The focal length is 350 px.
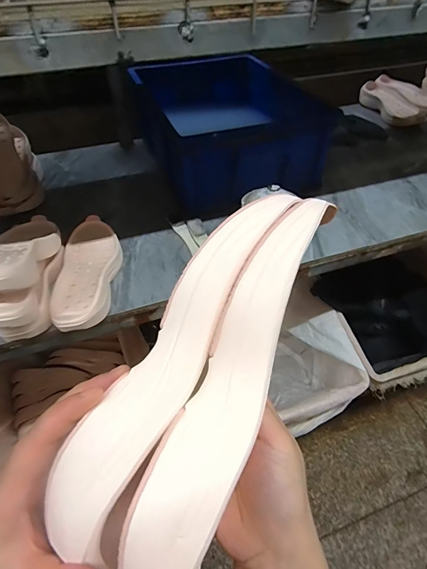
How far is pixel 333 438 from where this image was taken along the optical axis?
1.363m

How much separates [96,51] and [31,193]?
1.752 feet

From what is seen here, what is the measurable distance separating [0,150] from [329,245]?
2.426 ft

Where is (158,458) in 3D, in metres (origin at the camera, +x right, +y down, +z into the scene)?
(-0.027, 0.087, 0.177)

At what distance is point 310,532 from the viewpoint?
0.693ft

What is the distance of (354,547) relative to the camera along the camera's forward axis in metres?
1.118

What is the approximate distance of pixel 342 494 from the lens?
1.221 metres

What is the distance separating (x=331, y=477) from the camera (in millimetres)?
1264

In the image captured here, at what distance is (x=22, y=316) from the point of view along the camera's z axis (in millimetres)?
466

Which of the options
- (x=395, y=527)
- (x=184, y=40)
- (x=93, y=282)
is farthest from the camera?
(x=395, y=527)

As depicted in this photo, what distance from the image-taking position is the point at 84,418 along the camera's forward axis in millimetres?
193

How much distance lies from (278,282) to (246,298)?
0.067ft

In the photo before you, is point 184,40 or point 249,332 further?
point 184,40

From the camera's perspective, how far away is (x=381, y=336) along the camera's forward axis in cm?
121.6

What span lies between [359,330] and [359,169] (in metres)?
0.568

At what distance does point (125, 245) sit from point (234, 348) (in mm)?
534

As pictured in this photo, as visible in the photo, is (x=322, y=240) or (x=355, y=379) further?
(x=355, y=379)

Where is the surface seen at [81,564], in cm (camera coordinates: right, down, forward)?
(-6.7, 14.1, 17.9)

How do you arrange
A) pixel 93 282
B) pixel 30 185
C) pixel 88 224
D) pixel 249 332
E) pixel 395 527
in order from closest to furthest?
1. pixel 249 332
2. pixel 93 282
3. pixel 88 224
4. pixel 30 185
5. pixel 395 527

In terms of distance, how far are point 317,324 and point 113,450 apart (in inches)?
37.26

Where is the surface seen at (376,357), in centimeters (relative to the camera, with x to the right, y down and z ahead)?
(53.2, 23.8, 115.5)

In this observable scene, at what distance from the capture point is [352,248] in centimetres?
68.6

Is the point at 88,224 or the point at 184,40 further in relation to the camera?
the point at 88,224
